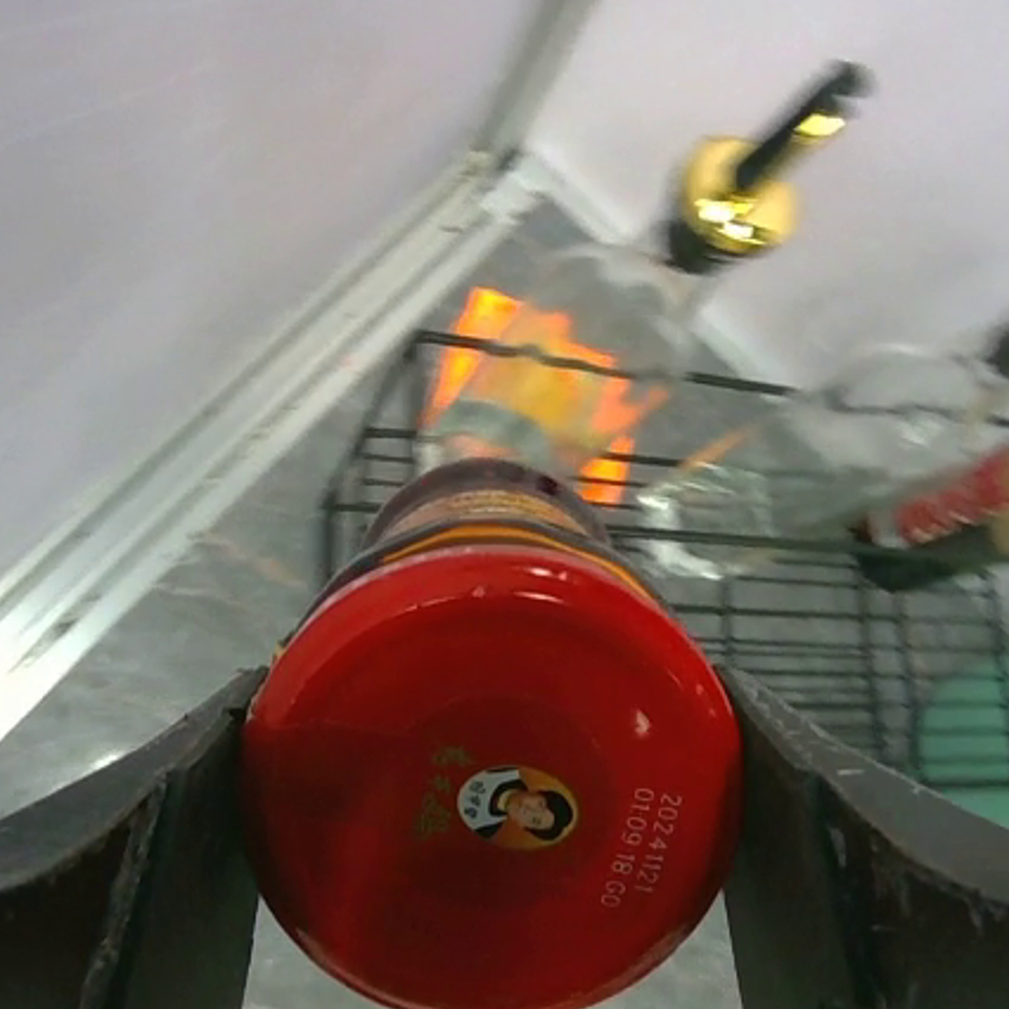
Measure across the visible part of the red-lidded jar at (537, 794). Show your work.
True span ≈ 6.3 cm
Edge pixels: (302, 625), (702, 913)
Span in the image = √((702 - 302)² + (913 - 625)²) = 493 px
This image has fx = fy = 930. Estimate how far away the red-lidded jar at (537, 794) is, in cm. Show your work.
Distance from the camera = focal length × true span / span in the image = 930 × 6.3 / 493 = 11.9 cm
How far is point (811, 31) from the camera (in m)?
0.565
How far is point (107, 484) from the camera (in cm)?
61.5
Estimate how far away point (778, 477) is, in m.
0.416
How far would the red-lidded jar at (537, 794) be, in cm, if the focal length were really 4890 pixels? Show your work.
Distance from the camera = focal length × true span / span in the image = 4890 × 6.3 / 493 = 62.5 cm
